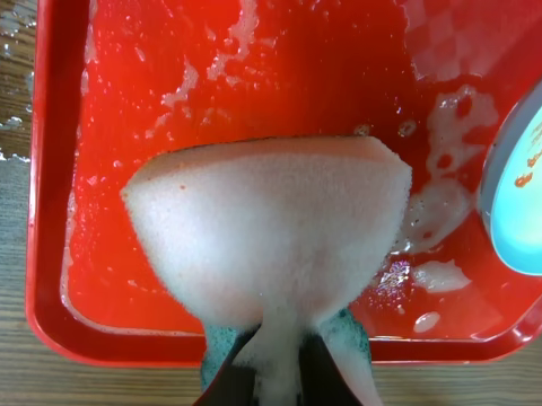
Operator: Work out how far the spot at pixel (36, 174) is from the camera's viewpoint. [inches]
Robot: About 5.9 in
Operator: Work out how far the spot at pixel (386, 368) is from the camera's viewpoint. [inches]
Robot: About 12.8 in
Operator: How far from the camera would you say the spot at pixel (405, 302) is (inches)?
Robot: About 10.9 in
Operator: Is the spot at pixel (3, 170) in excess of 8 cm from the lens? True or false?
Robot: True
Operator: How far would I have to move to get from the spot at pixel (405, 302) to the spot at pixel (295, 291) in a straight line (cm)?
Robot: About 22.6 cm
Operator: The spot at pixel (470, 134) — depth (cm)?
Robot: About 20.5 cm
